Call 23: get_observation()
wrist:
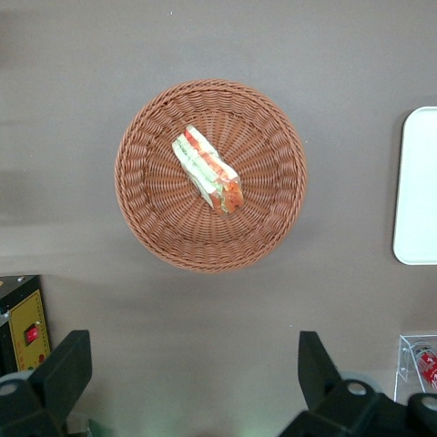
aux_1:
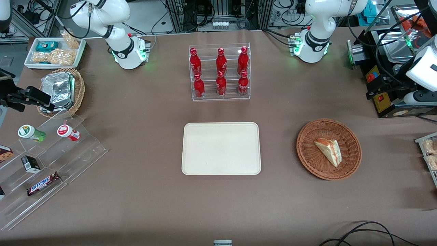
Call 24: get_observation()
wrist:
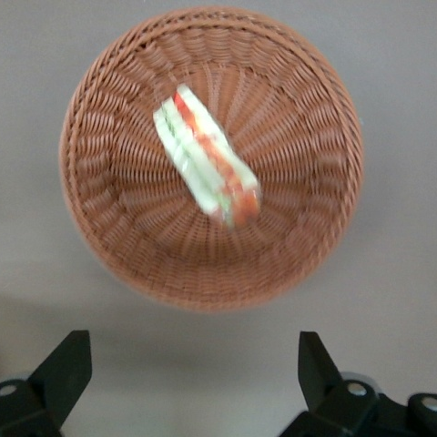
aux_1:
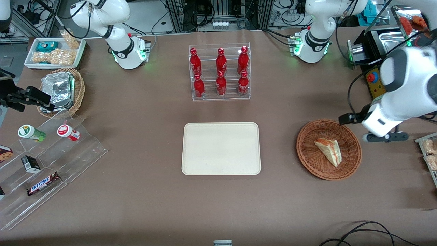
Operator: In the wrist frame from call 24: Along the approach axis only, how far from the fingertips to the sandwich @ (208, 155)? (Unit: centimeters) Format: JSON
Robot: {"estimate_cm": 14.1}
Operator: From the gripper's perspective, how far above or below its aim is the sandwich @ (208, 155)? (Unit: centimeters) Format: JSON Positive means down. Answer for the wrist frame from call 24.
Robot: {"down_cm": -8.5}
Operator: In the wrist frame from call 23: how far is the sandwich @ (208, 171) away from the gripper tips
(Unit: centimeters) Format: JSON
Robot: {"estimate_cm": 34.0}
